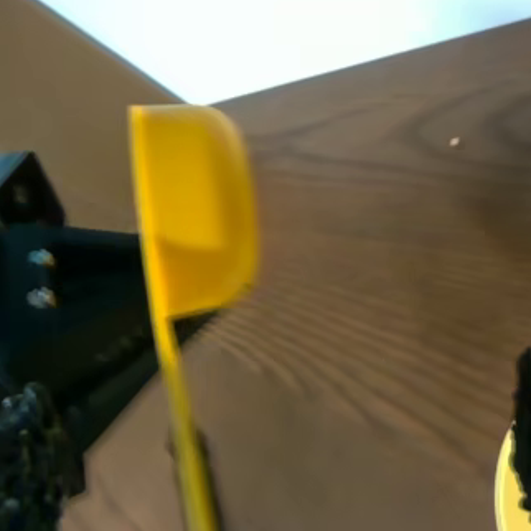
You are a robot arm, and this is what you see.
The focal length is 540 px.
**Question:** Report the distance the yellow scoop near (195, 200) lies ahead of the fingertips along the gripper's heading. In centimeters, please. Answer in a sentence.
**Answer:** The approach-axis offset between the TCP and the yellow scoop near (195, 200) is 6.5 cm.

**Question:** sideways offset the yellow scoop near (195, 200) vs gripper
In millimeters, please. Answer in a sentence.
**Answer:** Laterally, the yellow scoop near (195, 200) lies away from the gripper tips by 20 mm to the left.

